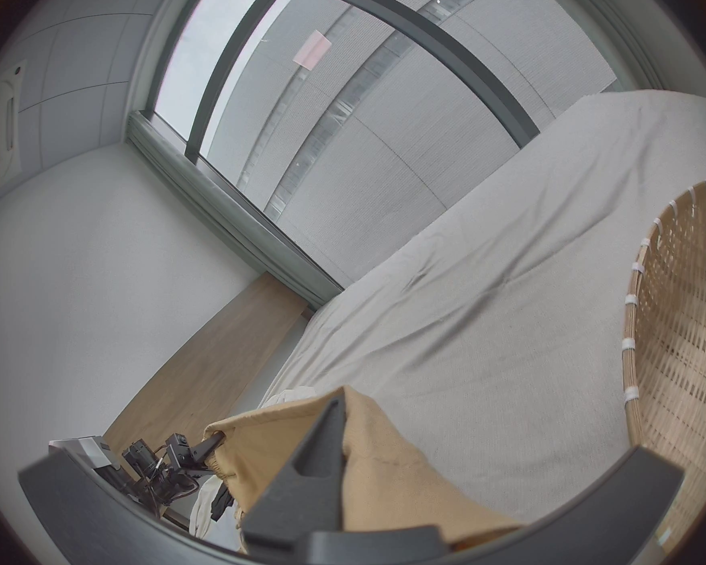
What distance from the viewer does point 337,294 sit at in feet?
4.515

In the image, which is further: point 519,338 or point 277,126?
point 277,126

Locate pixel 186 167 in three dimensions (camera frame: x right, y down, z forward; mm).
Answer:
(-1172, -816, 1104)

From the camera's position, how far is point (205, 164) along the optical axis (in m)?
1.262

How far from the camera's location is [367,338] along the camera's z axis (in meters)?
0.563

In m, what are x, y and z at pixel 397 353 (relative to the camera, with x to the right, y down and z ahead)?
(0.092, 0.145, 0.408)

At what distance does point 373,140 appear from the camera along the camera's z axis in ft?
3.002

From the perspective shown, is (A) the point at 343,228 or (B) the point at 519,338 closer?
(B) the point at 519,338

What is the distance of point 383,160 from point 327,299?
0.917 meters

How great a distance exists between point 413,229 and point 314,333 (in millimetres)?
765

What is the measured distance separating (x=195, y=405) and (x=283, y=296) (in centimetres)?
85.1

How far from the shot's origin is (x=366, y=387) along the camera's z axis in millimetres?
403

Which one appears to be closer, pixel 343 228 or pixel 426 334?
pixel 426 334

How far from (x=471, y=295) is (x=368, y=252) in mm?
912

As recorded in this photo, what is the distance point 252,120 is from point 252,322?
124.6 centimetres

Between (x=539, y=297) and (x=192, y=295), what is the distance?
146.6 cm

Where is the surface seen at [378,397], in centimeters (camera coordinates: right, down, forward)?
(4.8, 21.1, 35.0)

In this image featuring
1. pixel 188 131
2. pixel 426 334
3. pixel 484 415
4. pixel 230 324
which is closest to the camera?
pixel 484 415

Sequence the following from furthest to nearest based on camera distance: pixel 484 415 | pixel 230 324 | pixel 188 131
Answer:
pixel 188 131 > pixel 230 324 > pixel 484 415

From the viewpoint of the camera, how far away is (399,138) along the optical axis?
2.879ft

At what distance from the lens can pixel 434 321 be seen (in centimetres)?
38.9

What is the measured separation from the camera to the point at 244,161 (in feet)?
3.870

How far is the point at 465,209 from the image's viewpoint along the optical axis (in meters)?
0.682
